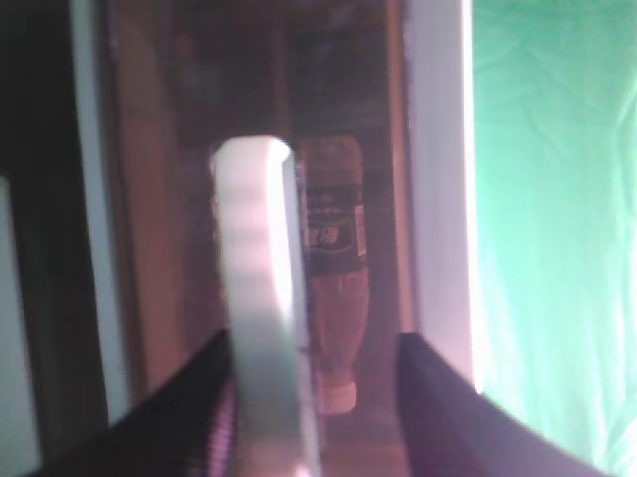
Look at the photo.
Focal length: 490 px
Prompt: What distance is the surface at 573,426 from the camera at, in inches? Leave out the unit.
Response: 13.8

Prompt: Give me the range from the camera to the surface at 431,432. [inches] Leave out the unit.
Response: 3.5

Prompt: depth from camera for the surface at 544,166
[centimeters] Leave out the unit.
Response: 33.7

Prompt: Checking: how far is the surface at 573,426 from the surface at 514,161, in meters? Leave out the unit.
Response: 0.194

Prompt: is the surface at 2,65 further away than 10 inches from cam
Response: nope

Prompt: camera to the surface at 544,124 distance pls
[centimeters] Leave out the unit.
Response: 33.6

